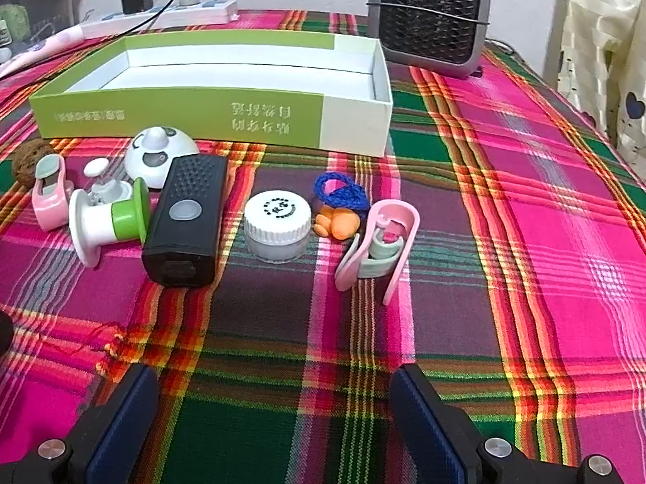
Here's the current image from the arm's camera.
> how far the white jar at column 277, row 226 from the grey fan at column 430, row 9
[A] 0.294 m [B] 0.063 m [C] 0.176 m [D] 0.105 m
A
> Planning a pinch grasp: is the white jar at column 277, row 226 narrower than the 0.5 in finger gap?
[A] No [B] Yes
A
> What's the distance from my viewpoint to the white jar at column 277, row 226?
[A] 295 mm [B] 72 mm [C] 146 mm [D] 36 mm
C
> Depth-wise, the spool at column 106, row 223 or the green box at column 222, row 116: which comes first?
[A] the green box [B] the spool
B
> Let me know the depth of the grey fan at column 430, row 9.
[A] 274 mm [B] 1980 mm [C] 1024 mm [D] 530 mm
A
